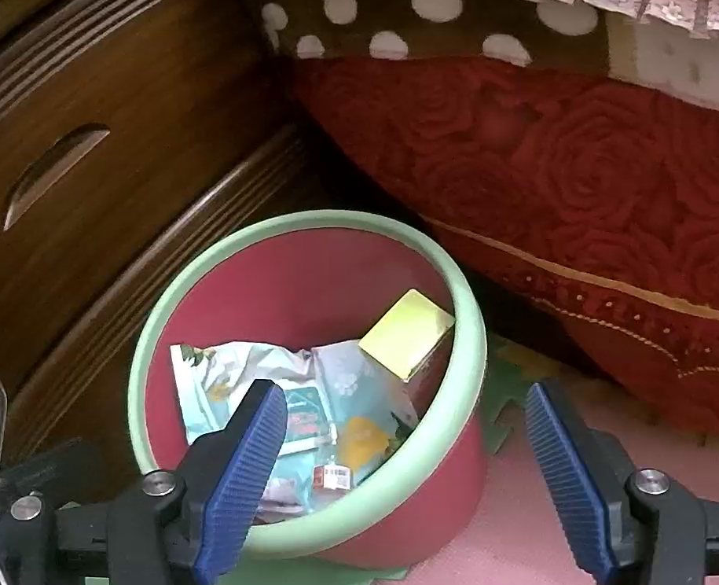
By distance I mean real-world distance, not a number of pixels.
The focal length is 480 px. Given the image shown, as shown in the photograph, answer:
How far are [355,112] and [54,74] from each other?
0.755 ft

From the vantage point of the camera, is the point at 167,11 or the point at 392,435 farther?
the point at 392,435

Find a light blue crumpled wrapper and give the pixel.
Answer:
(251, 372)

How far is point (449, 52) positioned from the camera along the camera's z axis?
0.834ft

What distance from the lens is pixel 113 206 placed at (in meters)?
0.32

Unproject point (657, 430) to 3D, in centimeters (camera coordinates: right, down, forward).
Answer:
(30.9, 15.2, 41.6)

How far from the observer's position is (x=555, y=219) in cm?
29.8

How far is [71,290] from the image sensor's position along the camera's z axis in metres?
0.31

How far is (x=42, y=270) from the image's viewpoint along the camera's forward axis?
0.953 feet

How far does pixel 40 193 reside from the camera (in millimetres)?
270

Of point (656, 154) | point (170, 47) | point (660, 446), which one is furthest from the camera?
point (660, 446)

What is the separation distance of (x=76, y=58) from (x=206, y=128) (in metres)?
0.12

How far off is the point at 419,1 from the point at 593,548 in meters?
0.28

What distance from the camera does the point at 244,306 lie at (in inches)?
16.12

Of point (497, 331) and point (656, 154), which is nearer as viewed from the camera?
point (656, 154)

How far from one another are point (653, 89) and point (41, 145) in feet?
1.22

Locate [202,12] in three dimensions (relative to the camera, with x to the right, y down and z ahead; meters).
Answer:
(-0.126, -0.209, 0.303)

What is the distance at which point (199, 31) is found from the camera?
30.9 cm
